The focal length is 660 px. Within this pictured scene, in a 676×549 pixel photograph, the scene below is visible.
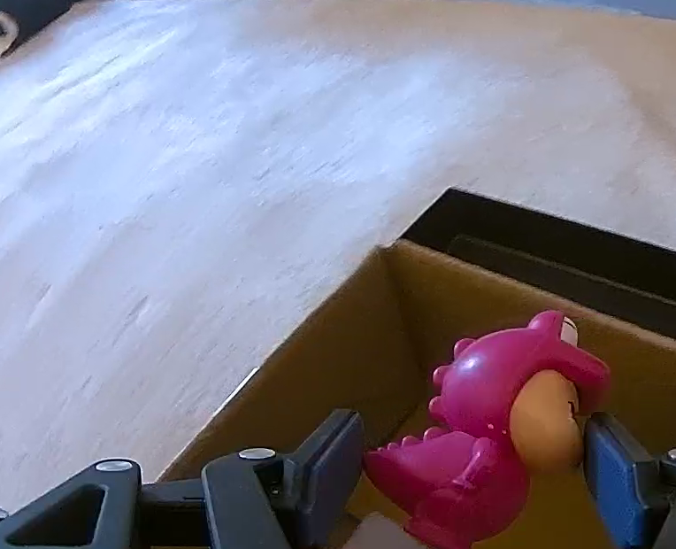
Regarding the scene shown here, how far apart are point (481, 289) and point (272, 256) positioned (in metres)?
0.22

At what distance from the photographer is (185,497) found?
9.3 cm

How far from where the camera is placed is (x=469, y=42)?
2.017ft

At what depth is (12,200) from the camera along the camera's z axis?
0.60m

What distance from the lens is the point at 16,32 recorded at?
104.7 cm

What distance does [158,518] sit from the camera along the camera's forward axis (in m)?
0.09

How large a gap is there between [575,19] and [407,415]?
49.8 cm

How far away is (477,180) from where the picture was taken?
44.1 cm

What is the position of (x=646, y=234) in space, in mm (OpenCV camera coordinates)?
(185, -25, 367)

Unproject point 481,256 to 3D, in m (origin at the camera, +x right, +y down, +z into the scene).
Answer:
(0.082, -0.011, 0.374)

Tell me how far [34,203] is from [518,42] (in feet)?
1.60

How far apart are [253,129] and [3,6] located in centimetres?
82.2

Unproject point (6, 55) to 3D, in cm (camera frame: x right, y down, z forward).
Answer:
(-62.1, -38.3, 105.0)

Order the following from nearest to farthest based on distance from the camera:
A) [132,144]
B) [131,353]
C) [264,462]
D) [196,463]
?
[264,462], [196,463], [131,353], [132,144]

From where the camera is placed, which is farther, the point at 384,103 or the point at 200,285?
the point at 384,103

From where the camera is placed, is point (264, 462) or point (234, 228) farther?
point (234, 228)

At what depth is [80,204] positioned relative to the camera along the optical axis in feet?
1.82

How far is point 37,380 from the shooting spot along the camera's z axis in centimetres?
39.8

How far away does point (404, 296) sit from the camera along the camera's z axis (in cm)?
26.0

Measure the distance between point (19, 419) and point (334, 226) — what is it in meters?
0.24

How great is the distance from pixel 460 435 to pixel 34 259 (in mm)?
468

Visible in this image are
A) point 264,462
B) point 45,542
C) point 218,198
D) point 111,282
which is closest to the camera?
point 45,542

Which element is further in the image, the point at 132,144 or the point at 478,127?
the point at 132,144
